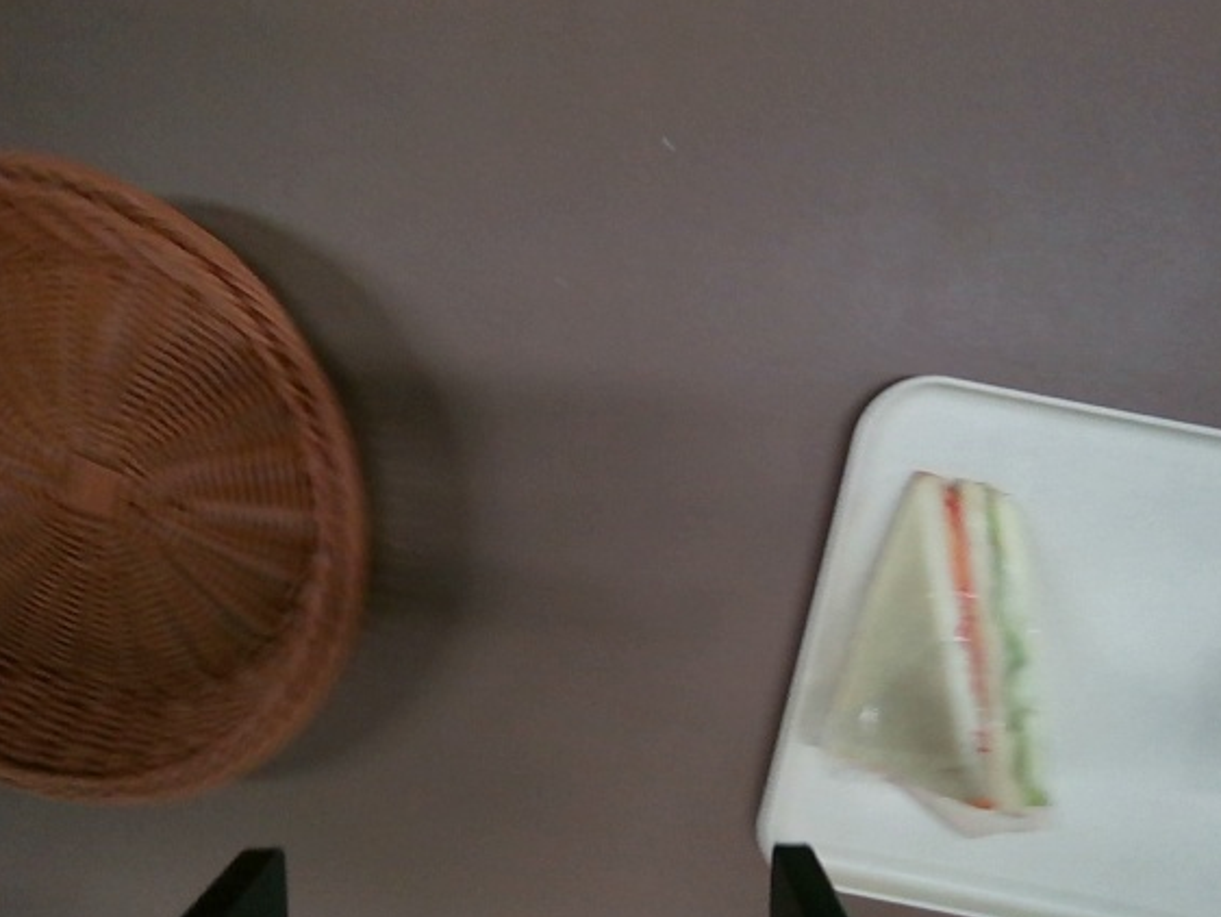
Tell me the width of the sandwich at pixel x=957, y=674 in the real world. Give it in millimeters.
The sandwich at pixel x=957, y=674: about 92 millimeters.
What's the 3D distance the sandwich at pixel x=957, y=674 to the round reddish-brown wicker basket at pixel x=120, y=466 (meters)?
I'd say 0.423 meters.
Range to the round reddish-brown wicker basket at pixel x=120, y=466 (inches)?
16.3 inches, roughly.
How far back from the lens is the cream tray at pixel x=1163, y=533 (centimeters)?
Roughly 39.0 centimeters from the viewpoint.
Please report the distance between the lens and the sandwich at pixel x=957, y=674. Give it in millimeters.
The sandwich at pixel x=957, y=674 sits about 408 millimeters away.
